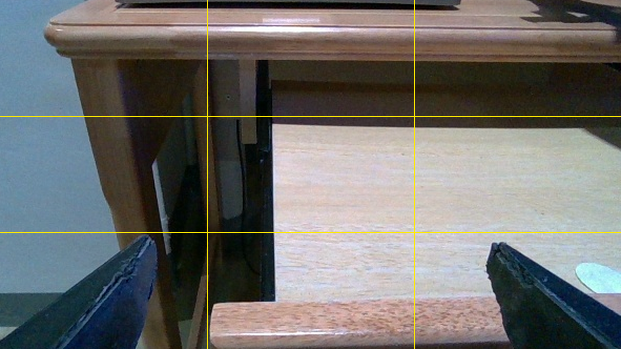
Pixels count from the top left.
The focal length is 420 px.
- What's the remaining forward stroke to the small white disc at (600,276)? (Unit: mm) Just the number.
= 68
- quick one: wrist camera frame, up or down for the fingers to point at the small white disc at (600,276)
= down
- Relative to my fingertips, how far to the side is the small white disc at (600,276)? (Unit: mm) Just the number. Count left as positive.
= -143
